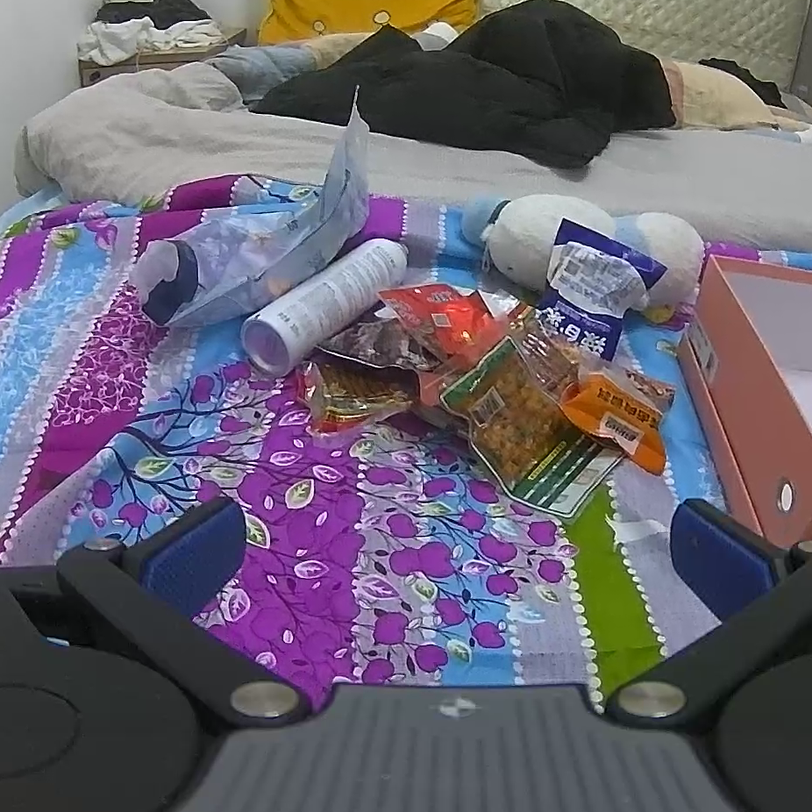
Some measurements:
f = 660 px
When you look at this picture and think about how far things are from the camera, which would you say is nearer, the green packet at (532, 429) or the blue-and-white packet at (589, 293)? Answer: The green packet
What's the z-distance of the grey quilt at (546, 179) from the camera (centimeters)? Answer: 89.1 centimeters
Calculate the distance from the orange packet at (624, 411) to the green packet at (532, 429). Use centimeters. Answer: 7.9 centimeters
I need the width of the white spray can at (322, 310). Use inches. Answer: 2.2 inches
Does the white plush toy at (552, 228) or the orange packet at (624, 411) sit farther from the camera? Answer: The white plush toy
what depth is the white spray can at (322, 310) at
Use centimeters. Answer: 57.8 centimeters
